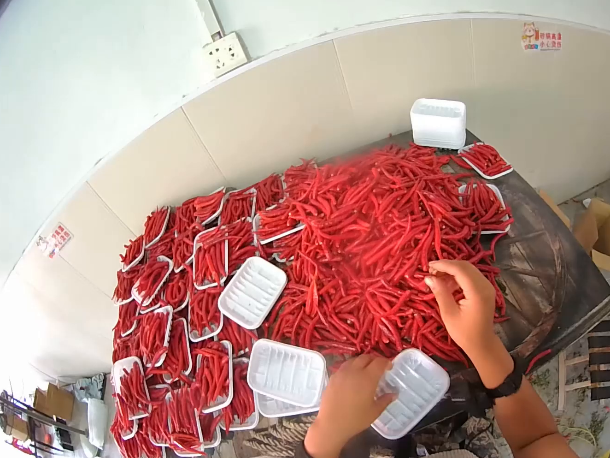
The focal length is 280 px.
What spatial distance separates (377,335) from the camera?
41.7 cm

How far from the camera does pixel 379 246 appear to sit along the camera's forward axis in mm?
475

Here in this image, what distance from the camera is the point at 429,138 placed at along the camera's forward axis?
0.64 m

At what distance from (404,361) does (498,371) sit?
0.515ft

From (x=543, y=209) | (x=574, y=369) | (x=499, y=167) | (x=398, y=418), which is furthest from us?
(x=574, y=369)

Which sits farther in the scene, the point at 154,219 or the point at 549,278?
the point at 154,219

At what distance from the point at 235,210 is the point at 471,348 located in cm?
60.1

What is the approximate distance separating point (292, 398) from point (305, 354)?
0.08 meters

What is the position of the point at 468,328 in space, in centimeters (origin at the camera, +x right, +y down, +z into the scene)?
(18.7, 11.5, 27.4)

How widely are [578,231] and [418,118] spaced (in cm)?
120.1

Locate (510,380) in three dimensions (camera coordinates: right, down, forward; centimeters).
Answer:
(24.9, 18.8, 24.4)

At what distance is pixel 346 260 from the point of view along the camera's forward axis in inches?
20.00

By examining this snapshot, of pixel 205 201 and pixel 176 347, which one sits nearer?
pixel 176 347

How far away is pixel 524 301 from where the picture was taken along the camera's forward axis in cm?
36.3

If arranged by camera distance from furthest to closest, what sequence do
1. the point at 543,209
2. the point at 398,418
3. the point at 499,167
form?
the point at 499,167 → the point at 543,209 → the point at 398,418

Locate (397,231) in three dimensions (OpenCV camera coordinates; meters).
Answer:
(0.156, 0.003, 0.464)

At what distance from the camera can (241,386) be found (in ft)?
1.42

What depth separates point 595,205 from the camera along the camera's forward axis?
813 millimetres

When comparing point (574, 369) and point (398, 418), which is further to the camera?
point (574, 369)

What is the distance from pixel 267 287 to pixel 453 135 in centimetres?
57.1

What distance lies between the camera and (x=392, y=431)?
317 mm

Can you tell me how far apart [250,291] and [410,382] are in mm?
340

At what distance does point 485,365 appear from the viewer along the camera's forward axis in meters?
0.26
